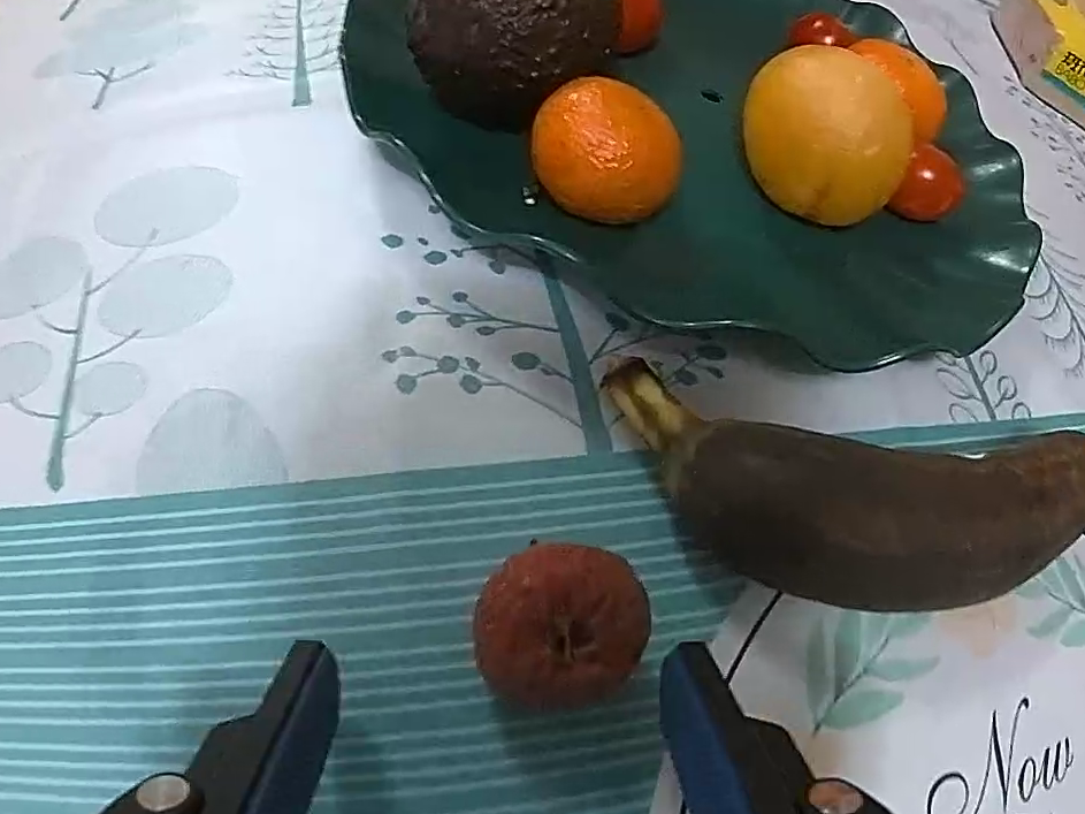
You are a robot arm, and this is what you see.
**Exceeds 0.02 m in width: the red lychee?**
yes

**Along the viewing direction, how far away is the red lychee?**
0.115 m

